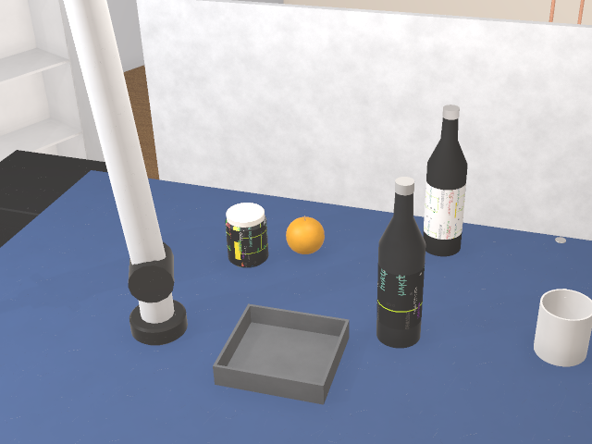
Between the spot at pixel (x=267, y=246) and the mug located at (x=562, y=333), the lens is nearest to the mug located at (x=562, y=333).
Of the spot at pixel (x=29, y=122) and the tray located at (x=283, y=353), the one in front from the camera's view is the tray located at (x=283, y=353).
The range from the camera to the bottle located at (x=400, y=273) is 133 cm.
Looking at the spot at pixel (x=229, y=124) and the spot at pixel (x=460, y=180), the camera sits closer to the spot at pixel (x=460, y=180).
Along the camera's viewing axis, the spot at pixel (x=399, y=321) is 138 cm out.
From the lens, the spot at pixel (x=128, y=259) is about 167 cm away.
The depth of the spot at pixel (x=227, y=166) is 230 cm.
